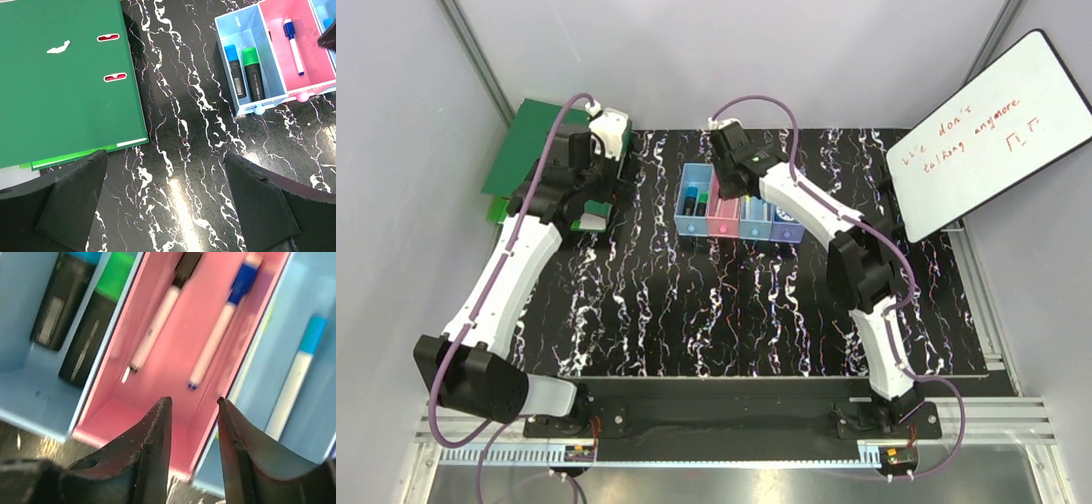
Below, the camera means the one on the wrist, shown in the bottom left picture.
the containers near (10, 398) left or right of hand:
Left.
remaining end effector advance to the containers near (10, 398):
2.8 centimeters.
